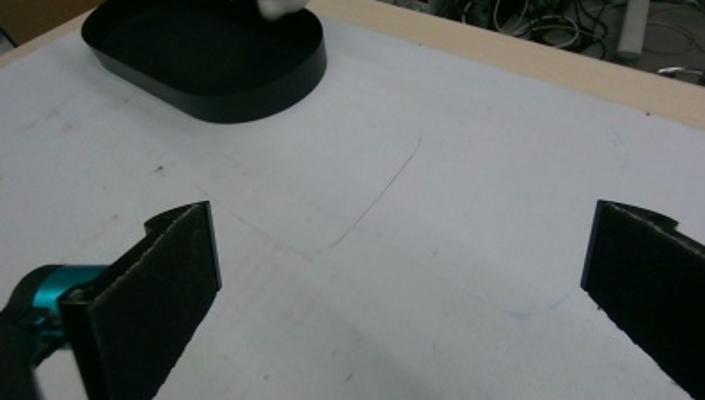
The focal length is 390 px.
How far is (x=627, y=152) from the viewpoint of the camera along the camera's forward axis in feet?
0.865

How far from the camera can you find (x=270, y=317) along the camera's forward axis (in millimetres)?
221

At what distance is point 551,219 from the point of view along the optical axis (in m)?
0.238

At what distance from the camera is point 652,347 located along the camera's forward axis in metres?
0.074

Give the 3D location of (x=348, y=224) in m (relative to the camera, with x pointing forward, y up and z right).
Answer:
(0.254, -0.016, -0.002)

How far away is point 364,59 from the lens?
1.205ft

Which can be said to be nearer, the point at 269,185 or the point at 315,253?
the point at 315,253

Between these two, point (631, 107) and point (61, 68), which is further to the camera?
point (61, 68)

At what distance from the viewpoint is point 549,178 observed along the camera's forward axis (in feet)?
0.845

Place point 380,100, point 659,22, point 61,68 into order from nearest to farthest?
point 380,100, point 61,68, point 659,22

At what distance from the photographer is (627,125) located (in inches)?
10.94

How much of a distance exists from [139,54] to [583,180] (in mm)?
443

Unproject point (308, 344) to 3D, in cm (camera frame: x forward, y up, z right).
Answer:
(21.0, -7.8, -2.4)

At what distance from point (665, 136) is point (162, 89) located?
39.7 cm

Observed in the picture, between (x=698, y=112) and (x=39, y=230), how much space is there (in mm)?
510

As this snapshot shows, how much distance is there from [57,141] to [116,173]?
0.086 m

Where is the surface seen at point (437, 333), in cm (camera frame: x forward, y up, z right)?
(20.5, -7.1, 4.6)

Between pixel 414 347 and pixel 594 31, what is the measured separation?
1593mm

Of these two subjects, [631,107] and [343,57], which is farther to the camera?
[343,57]

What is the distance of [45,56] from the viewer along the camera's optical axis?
44.3 cm

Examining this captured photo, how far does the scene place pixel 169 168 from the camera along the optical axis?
0.307m

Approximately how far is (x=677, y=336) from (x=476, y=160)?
0.702 feet

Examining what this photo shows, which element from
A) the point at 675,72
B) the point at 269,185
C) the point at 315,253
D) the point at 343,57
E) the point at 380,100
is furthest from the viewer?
the point at 675,72
